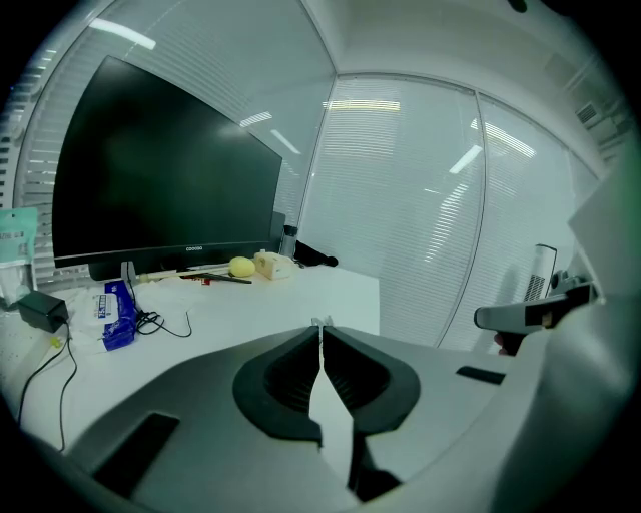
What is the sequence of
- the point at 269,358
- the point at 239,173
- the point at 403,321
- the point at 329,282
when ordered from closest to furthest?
the point at 269,358 < the point at 239,173 < the point at 329,282 < the point at 403,321

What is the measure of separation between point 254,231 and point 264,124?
2.279ft

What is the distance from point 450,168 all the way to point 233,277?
4.145ft

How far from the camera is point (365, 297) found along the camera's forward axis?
55.2 cm

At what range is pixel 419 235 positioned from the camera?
800 mm

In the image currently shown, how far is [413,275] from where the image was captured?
0.825 meters

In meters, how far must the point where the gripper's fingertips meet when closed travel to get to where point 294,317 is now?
0.263

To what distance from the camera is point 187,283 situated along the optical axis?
320 mm

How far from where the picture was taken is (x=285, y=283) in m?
0.534

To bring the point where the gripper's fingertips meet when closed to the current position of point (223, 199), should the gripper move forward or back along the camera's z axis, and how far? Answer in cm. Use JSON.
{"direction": "forward", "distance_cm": 24.8}

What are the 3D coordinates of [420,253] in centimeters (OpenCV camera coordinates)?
(58.9, -0.6, 80.4)

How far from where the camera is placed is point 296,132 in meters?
0.827

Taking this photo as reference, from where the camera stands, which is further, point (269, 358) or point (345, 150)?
point (345, 150)

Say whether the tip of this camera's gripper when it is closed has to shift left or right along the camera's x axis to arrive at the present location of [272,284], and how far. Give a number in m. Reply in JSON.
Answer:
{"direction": "left", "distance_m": 0.171}

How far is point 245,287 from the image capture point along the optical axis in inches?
16.76

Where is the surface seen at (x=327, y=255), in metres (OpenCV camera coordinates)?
(0.042, 0.006, 1.008)

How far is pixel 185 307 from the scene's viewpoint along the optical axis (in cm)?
24.7

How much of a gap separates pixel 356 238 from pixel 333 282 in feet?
1.287

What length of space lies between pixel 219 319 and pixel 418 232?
3.227 ft

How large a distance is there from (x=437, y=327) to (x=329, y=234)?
0.941 metres

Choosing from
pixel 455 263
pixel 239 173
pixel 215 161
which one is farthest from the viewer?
pixel 455 263

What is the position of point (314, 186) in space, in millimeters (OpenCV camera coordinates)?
(-41, -482, 1012)

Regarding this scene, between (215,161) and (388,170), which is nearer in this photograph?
(215,161)

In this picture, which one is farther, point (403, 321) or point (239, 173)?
point (403, 321)

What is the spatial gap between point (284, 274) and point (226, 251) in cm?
23.3

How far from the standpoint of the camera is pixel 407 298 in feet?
2.770

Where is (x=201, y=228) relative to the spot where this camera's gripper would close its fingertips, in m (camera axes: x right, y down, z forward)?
(-0.303, -0.118, 0.207)
